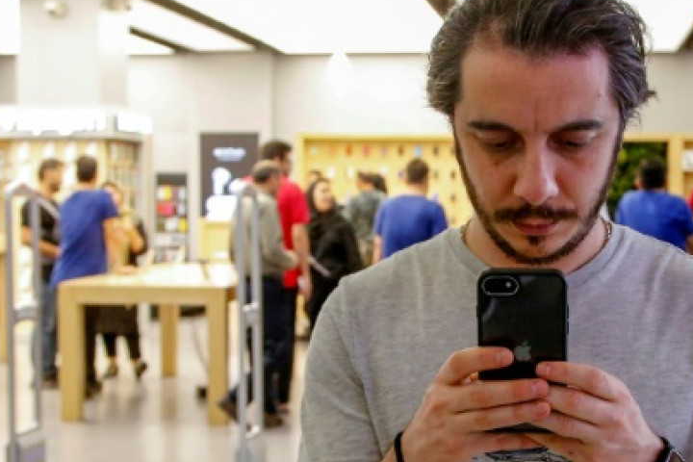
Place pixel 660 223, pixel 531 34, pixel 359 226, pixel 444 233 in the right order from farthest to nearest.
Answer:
pixel 359 226, pixel 660 223, pixel 444 233, pixel 531 34

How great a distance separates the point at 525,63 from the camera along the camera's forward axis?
102 cm

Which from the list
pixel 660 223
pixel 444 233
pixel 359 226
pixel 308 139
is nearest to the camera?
pixel 444 233

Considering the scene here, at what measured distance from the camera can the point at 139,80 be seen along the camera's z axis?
46.5 feet

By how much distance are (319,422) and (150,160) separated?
11169 mm

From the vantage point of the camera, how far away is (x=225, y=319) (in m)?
6.36

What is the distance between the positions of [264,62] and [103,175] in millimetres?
4377

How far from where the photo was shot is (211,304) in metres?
6.31

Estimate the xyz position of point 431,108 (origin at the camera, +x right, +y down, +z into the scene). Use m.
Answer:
(0.10, -0.14, 1.22)

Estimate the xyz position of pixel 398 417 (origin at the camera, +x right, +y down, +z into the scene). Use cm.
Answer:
(6, 20, 112)

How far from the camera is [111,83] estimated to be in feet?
32.9

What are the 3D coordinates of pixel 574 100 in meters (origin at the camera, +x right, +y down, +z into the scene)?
(0.22, -0.13, 1.01)

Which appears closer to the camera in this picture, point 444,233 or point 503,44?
point 503,44

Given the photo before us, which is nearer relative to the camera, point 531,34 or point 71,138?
point 531,34

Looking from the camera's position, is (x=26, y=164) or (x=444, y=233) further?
(x=26, y=164)

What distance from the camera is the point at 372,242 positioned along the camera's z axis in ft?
29.8

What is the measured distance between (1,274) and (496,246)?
9109 millimetres

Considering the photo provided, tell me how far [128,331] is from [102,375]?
2.87 ft

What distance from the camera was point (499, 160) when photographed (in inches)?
41.1

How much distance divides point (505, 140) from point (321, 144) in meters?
13.0

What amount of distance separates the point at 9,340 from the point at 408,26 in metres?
7.25

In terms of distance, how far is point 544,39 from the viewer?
1.02m

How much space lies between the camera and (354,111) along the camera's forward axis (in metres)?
13.7
